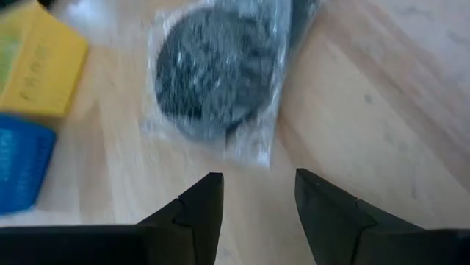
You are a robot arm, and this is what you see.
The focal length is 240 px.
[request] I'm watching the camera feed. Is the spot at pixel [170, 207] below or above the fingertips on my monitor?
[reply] below
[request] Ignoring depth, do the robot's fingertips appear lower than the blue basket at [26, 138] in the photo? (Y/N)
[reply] Y
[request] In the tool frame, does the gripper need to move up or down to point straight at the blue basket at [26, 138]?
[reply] down
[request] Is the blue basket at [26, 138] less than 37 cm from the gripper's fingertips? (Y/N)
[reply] Y
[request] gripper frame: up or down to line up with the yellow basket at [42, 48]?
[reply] up
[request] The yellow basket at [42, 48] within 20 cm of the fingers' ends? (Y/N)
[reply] N
